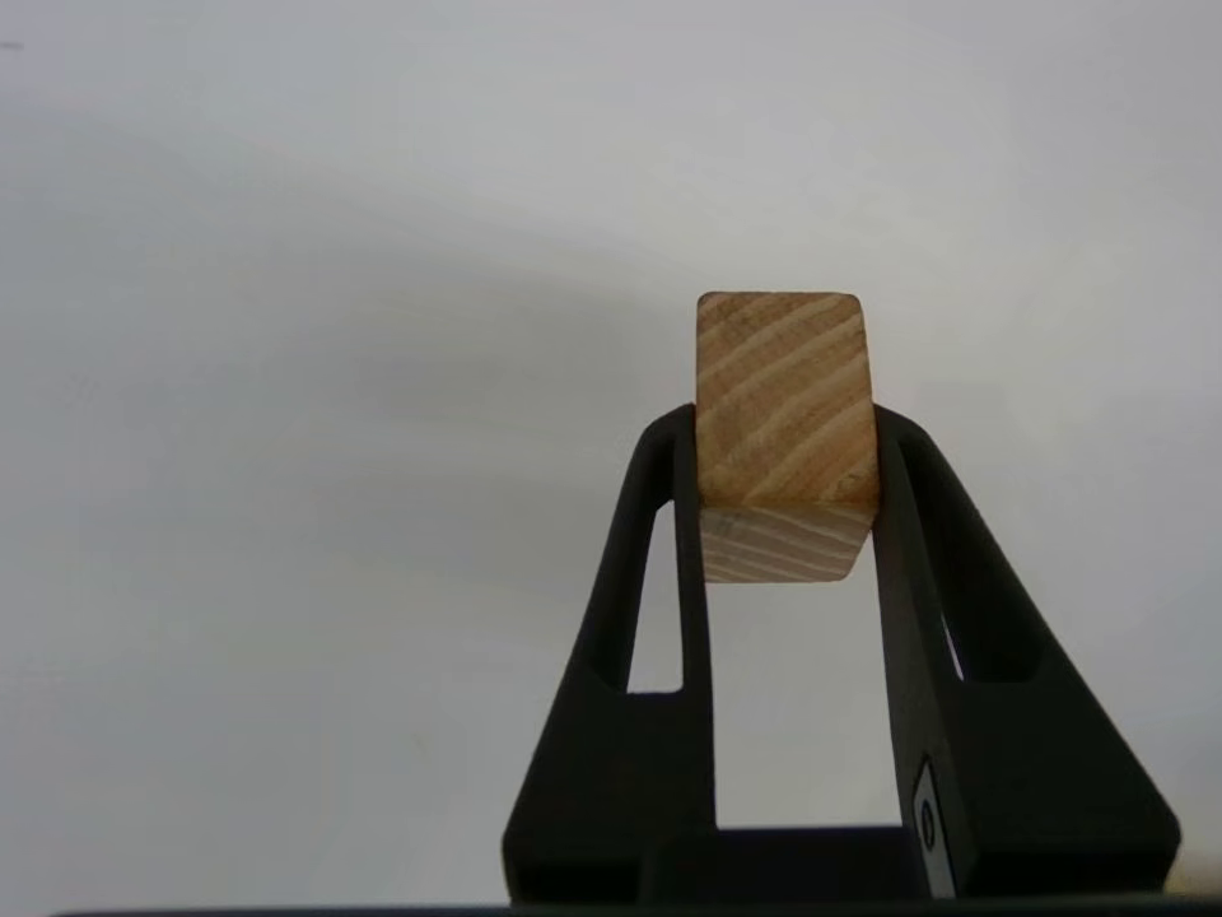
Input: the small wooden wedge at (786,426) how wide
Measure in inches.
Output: Approximately 1.0in.
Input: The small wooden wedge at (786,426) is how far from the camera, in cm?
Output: Approximately 11.9cm.
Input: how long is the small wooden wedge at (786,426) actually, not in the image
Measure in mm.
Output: Approximately 48mm.
